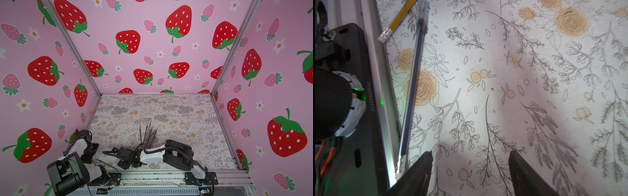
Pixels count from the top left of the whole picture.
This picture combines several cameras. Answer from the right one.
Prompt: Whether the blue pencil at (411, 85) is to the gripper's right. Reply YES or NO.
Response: NO.

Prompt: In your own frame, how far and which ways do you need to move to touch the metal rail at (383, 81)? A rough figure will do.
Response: 10 cm to the left; 4 cm up; 6 cm forward.

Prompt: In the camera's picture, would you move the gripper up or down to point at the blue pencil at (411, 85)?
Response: Up.

